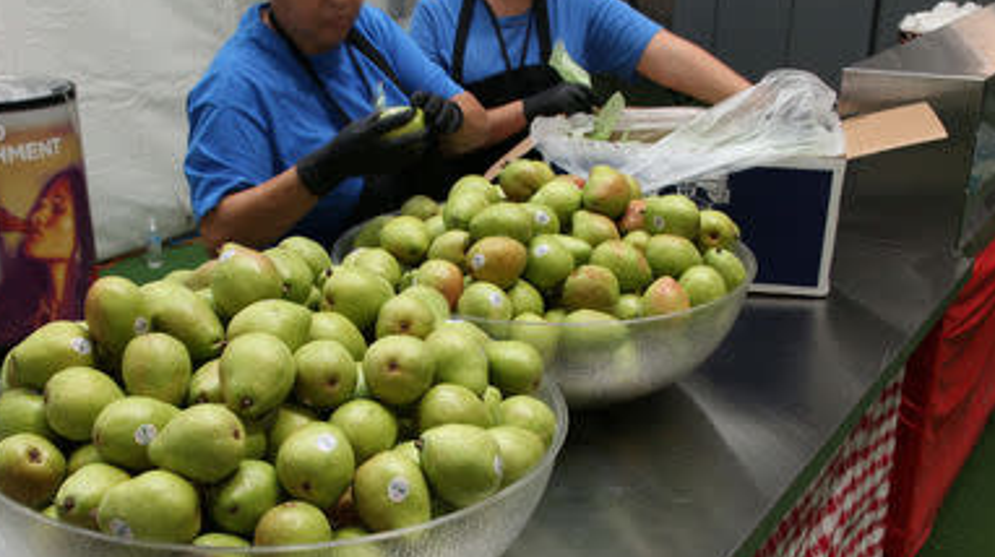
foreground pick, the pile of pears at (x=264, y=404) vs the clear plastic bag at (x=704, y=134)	pile of pears
